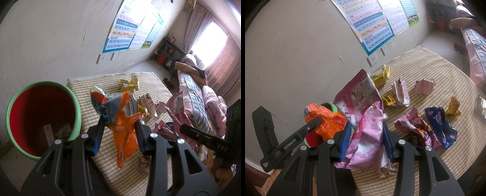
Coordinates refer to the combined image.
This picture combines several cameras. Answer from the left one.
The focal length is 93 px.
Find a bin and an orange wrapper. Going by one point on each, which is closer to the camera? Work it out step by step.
Bin: at (75, 104), depth ≈ 22.2 cm
Orange wrapper: at (125, 120), depth ≈ 9.4 cm
Compare the depths: 9.4 < 22.2
Closer to the camera: orange wrapper
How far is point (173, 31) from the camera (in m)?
1.838
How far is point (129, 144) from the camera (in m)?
0.118
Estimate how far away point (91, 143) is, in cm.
7.1
